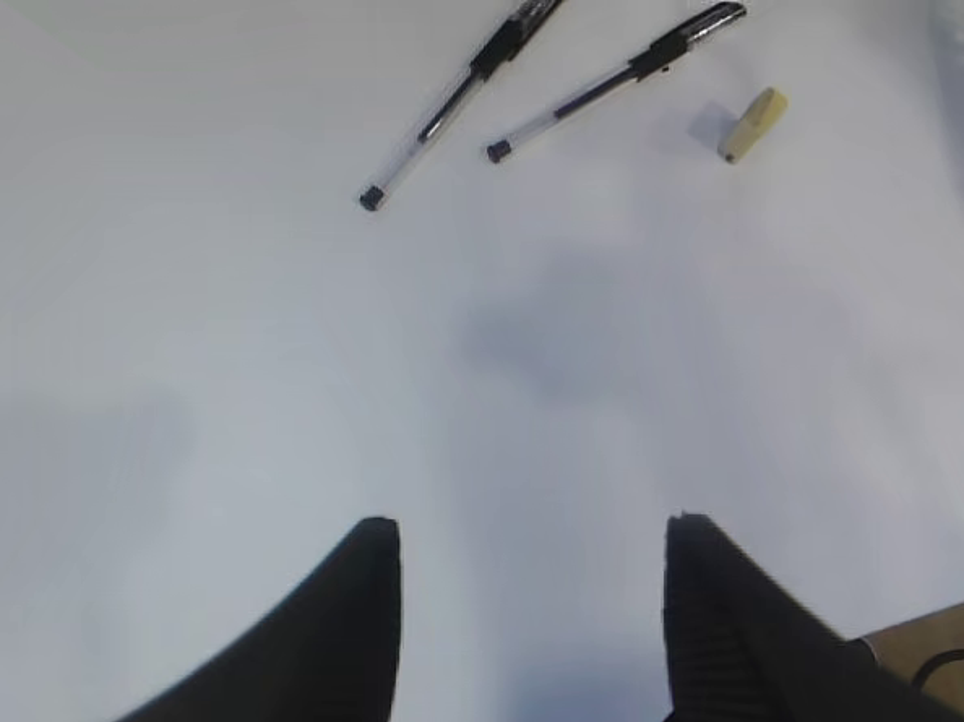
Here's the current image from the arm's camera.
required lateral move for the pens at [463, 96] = Left
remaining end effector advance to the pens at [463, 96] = 28.6 cm
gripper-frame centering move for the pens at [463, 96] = Left 3.1 cm, up 5.5 cm
